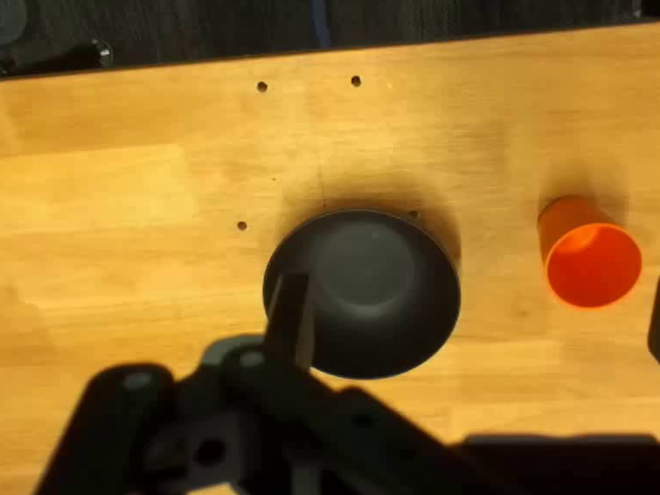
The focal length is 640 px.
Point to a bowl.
(365, 289)
